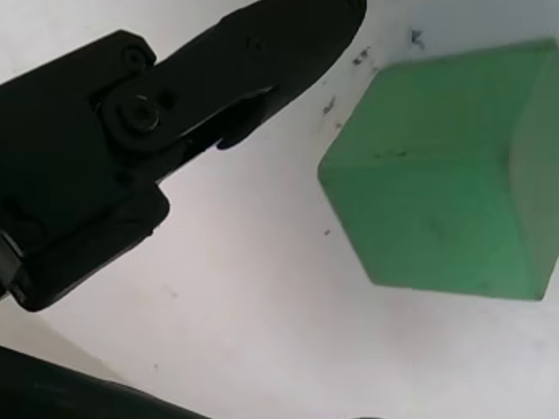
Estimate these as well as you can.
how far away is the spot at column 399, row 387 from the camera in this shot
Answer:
Around 34.8 centimeters
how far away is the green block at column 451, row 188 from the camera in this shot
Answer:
Around 15.4 centimeters
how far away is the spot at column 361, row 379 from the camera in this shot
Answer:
Around 36.4 centimeters
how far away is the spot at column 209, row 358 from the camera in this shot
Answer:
Around 46.3 centimeters
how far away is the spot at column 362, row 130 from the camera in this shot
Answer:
Around 17.7 centimeters
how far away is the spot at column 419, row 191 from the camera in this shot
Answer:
Around 16.0 centimeters
